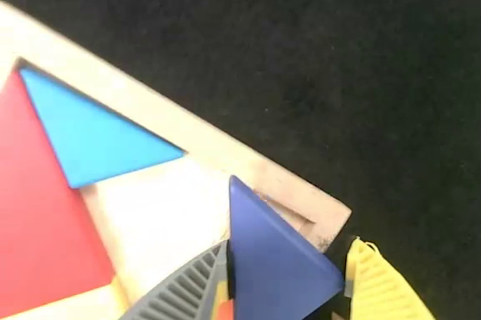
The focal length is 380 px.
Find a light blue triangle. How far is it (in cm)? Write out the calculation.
Pixel: (92, 132)
Edges: (65, 176), (105, 107)
Apparent size = √((105 - 65)² + (176 - 107)²) = 80 px
True size ≈ 2.5 cm
Depth = focal length · true size / apparent size = 380 · 2.5 / 80 = 11.9 cm
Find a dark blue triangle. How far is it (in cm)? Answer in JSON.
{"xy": [274, 275], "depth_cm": 12.0}
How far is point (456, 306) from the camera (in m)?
0.180
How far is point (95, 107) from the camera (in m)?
0.118
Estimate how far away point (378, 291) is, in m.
0.103
